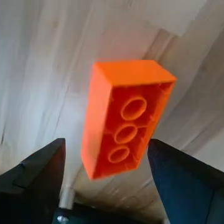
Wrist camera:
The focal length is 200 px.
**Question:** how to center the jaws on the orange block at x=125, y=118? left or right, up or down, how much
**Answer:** 4 mm right / 24 mm up

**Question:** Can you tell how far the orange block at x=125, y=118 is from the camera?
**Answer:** 86 mm

